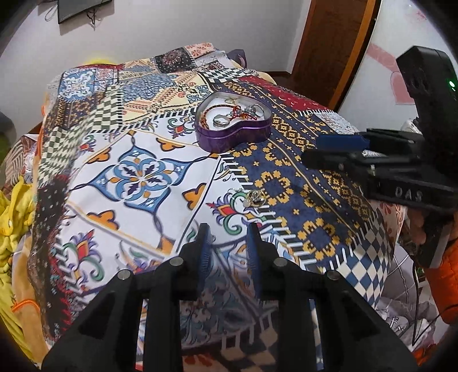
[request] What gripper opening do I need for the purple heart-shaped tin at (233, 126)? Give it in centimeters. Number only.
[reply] 9.6
